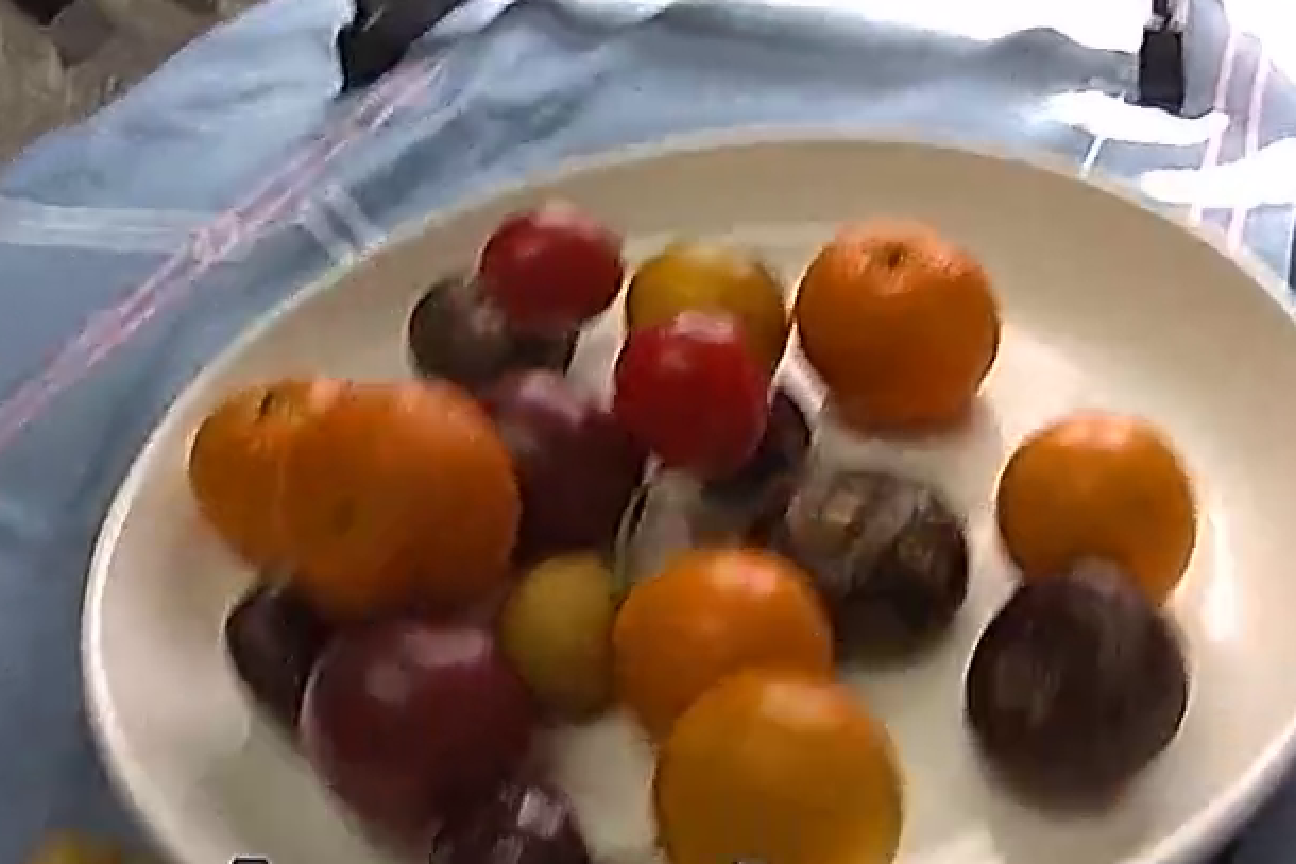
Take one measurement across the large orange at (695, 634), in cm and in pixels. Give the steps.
Physical span ~ 3.6 cm
Edge pixels: (615, 664), (817, 591)
Apparent span = sqrt((817 - 615)**2 + (664 - 591)**2) = 215 px
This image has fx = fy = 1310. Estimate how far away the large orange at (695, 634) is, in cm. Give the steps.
Depth = focal length * physical span / apparent span = 1310 * 3.6 / 215 = 21.9 cm
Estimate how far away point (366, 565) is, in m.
0.220
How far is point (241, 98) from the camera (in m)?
0.554
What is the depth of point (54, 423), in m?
0.383
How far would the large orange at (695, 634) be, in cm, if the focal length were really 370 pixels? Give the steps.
Depth = focal length * physical span / apparent span = 370 * 3.6 / 215 = 6.2 cm
